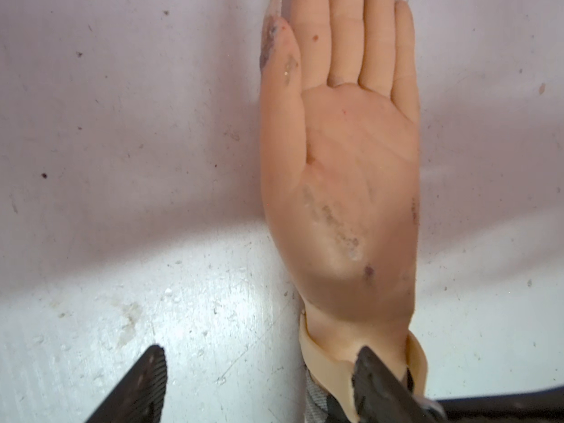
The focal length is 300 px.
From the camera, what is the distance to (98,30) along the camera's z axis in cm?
10.1

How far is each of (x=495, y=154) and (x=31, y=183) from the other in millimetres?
251

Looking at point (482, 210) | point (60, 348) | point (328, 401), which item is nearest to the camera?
point (60, 348)

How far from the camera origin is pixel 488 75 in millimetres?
191

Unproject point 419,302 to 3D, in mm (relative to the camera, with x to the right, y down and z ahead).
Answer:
(84, 53, 202)

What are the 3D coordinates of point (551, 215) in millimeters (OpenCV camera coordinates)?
(198, 2, 245)

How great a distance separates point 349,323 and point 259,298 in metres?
0.046

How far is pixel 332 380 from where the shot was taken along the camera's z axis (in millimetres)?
134

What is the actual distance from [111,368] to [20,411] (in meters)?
0.035

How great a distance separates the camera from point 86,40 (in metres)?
0.101

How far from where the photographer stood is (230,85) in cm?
12.6

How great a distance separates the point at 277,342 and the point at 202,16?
0.149m

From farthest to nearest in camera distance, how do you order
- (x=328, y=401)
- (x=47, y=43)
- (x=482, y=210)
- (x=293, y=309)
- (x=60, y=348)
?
(x=482, y=210) > (x=293, y=309) > (x=328, y=401) > (x=60, y=348) > (x=47, y=43)

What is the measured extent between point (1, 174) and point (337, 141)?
0.389 feet

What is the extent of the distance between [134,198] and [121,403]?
0.071m

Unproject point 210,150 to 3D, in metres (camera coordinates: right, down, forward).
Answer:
(-0.031, -0.025, 0.128)

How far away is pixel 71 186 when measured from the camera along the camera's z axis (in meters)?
0.108

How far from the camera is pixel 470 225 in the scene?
0.209 m

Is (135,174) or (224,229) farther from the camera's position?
(224,229)

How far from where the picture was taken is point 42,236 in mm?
107

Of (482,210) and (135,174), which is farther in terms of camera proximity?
(482,210)

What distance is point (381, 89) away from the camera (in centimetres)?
11.4

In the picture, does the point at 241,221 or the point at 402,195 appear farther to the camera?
the point at 241,221
